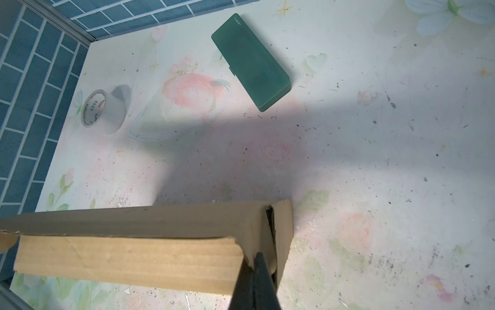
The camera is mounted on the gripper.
**Does nudging the white tape roll on its left side, as the camera sees it, move it farther or closer, relative to the dark green block at pixel (265,81)?
A) closer B) farther**
A

**Scanning the image from left to right, is the white tape roll passed before the dark green block at pixel (265,81)?
A) no B) yes**
B

